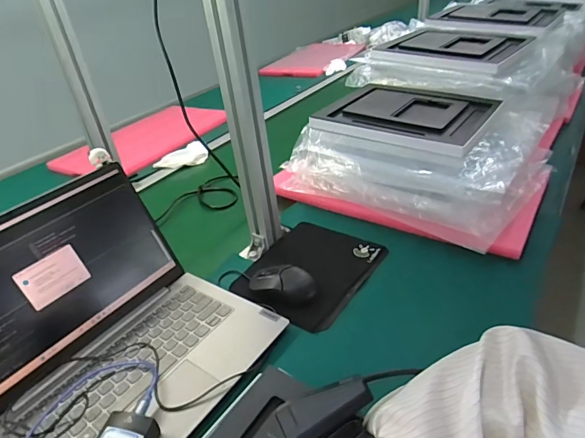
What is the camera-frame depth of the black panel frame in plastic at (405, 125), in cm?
82.2
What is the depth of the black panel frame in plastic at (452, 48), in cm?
99.5
